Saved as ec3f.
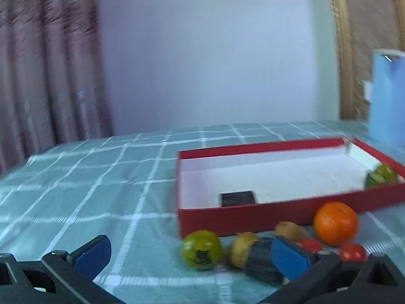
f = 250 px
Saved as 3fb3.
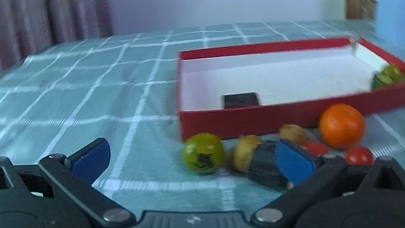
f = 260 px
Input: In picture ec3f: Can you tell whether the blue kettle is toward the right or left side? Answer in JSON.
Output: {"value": "right"}
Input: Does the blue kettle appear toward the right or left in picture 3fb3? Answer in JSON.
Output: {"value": "right"}
